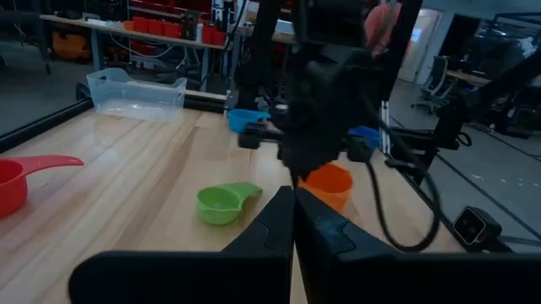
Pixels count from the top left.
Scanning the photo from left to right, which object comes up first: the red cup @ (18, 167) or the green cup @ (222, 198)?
The red cup
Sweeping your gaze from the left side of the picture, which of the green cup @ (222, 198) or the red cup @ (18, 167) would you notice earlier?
The red cup
